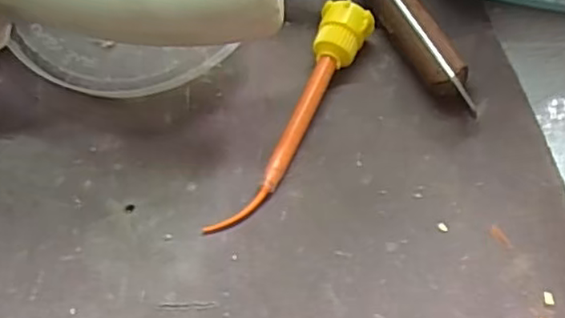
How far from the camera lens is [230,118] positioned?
21.2cm

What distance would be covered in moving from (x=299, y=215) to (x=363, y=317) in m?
0.04

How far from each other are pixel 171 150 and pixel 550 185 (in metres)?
0.12

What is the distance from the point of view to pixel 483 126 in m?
0.21

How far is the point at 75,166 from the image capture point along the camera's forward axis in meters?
0.20

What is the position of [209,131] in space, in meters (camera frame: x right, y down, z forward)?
(-0.023, -0.009, 0.209)

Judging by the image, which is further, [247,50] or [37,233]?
[247,50]

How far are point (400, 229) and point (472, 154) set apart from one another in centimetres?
3.6

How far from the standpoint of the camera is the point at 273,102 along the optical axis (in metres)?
0.21

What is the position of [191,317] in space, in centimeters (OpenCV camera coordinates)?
(-2.5, 4.4, 17.7)

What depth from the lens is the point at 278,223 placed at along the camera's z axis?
0.19 m

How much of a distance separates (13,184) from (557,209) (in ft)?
0.54

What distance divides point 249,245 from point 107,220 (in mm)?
43

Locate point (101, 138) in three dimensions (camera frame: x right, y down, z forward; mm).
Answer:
(-58, -7, 208)

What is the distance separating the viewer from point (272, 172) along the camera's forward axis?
196 mm

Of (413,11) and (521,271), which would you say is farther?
(413,11)

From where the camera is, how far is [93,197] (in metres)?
0.20

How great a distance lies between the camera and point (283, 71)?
22.1 cm

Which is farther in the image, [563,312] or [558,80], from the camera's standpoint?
[558,80]

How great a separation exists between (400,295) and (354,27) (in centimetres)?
9.0

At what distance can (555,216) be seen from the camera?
0.18m
